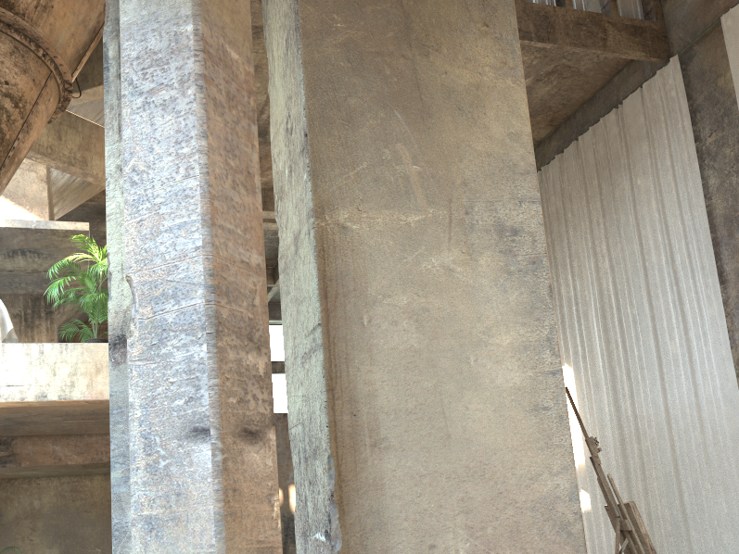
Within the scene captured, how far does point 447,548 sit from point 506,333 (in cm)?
95

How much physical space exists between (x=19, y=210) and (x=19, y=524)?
47.9 ft

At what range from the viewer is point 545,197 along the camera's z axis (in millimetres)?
17348

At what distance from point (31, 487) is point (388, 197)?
2348cm

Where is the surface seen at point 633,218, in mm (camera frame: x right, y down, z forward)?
(4632, -1015, 14477)

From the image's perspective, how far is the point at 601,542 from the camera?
14.9 metres

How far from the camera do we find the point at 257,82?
1479 cm

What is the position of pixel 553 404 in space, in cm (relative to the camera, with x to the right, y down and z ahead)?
(79, 55, 347)

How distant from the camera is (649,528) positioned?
1366cm

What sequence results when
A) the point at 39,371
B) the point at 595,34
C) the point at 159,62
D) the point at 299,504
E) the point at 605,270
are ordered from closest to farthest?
1. the point at 159,62
2. the point at 299,504
3. the point at 39,371
4. the point at 595,34
5. the point at 605,270

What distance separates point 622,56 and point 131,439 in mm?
13181

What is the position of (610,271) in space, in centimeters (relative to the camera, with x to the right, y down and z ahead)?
(444, -8, 1509)

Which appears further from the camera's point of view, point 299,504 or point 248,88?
point 299,504

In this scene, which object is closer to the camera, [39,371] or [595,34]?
[39,371]

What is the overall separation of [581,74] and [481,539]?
535 inches

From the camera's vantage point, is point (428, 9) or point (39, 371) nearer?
point (428, 9)

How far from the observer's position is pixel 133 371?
2.39 meters

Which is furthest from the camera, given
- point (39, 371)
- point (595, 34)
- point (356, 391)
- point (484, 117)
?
point (595, 34)

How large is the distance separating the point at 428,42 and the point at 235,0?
124cm

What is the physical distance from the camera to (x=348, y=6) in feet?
12.3

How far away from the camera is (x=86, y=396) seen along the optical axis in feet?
32.0

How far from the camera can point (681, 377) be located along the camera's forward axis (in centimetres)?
1320

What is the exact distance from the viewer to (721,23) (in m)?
12.8
